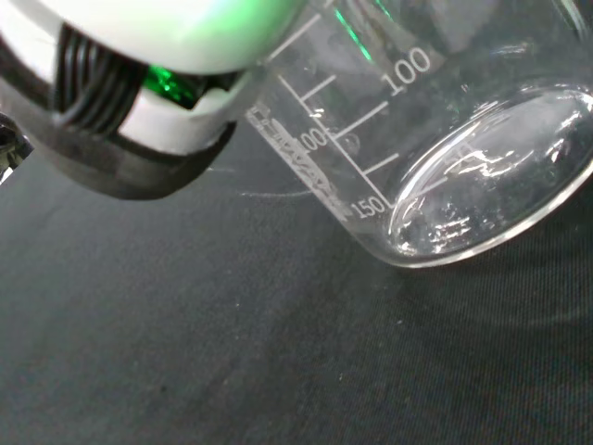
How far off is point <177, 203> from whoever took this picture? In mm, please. 267
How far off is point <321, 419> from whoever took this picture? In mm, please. 125
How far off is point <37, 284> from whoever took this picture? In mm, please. 305
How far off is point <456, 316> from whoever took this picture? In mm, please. 123
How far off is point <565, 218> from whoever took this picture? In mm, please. 124
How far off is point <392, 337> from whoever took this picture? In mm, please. 129
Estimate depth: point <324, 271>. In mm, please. 162
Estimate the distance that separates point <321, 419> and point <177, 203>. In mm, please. 164
